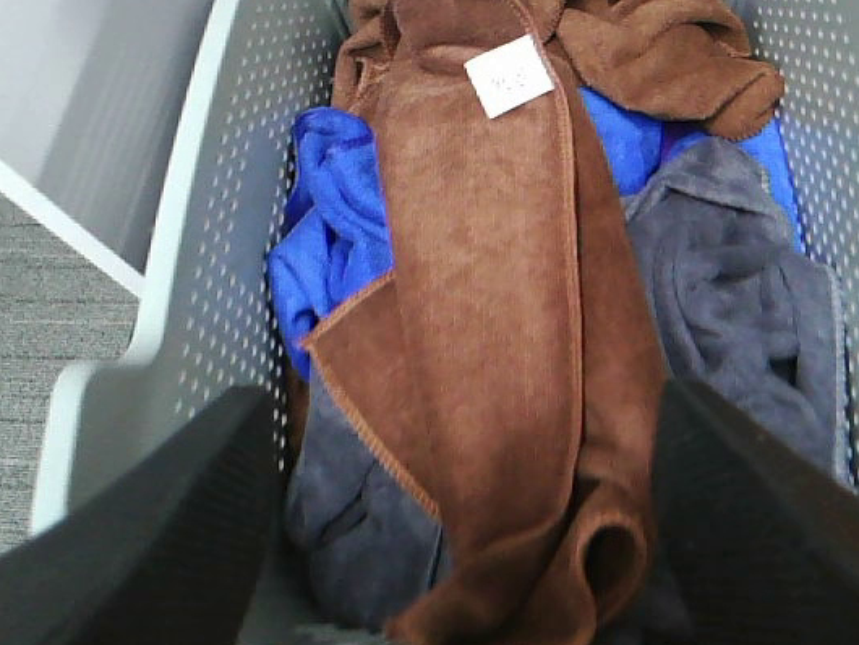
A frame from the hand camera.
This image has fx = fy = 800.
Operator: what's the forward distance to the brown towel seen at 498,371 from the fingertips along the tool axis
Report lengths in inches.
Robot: It's 6.5 inches.
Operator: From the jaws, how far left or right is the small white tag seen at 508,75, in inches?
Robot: Something like 0.9 inches right.
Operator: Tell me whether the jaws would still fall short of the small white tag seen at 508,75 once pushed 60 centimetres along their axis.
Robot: No
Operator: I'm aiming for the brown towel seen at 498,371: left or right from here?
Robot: Right, no doubt.
